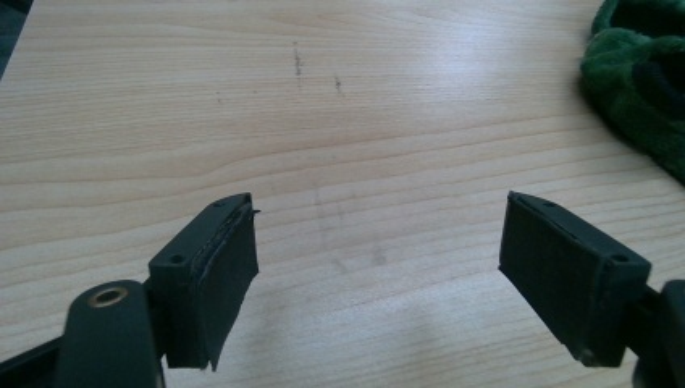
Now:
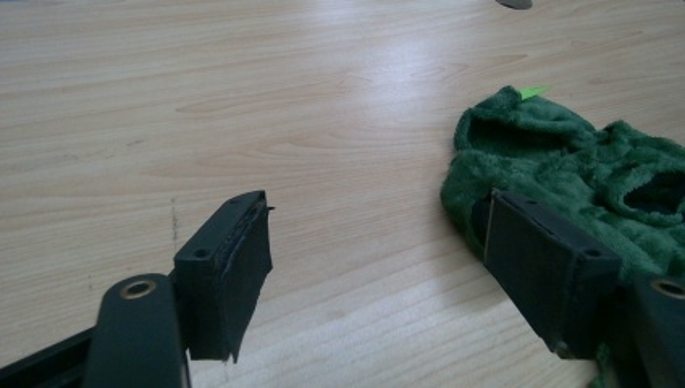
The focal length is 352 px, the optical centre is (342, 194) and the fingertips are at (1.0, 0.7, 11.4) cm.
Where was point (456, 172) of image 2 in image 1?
[602, 45]
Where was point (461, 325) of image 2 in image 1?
[598, 193]
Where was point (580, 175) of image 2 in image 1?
out of view
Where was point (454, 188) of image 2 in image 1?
[602, 57]
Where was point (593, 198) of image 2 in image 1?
out of view
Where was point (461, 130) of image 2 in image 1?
[603, 14]
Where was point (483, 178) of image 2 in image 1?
[643, 43]
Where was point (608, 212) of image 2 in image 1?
out of view
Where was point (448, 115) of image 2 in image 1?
[581, 9]
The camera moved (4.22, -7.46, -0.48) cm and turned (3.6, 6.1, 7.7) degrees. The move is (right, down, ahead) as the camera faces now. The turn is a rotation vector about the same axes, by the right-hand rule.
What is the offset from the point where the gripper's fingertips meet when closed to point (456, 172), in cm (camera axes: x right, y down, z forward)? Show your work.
In image 1: (602, 45)
Lens distortion: small
Without the rotation = (602, 45) rotated by (-3.6, -6.1, -7.7) degrees = (524, 51)
Disparity in y = 51 - 172 = -121 px
Pixels from centre = 51 - 194 = -143 px
Depth = (focal length * move down - pixels from centre * move ahead) / disparity = (352 * (-7.46) - (-143) * (-0.48)) / (-121) = (-2625.92 - 68.64) / (-121) = -2694.56 / (-121) = 22.3 cm
Right of the camera = (x - centre x) * depth / focal length = (456 - 342) * 22.3 / 352 = 7.2 cm
Down from the camera = (y - centre y) * depth / focal length = (172 - 194) * 22.3 / 352 = -1.4 cm
Offset = (right, down, depth) - fingertips = (7.2, -1.4, 22.3) - (1.0, 0.7, 11.4) = (6.2, -2.1, 10.9) cm
If I closed now, would that point be between the fingertips? no
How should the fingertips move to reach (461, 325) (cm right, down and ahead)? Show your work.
In image 1: (598, 193)
Lens distortion: small
Without the rotation = (598, 193) rotated by (-3.6, -6.1, -7.7) degrees = (544, 185)
Disparity in y = 185 - 325 = -140 px
Pixels from centre = 185 - 194 = -9 px
Depth = (focal length * move down - pixels from centre * move ahead) / disparity = (352 * (-7.46) - (-9) * (-0.48)) / (-140) = (-2625.92 - 4.32) / (-140) = -2630.24 / (-140) = 18.8 cm
Right of the camera = (x - centre x) * depth / focal length = (461 - 342) * 18.8 / 352 = 6.4 cm
Down from the camera = (y - centre y) * depth / focal length = (325 - 194) * 18.8 / 352 = 7.0 cm
Offset = (right, down, depth) - fingertips = (6.4, 7.0, 18.8) - (1.0, 0.7, 11.4) = (5.4, 6.3, 7.4) cm
If I closed now, would that point be between the fingertips? no
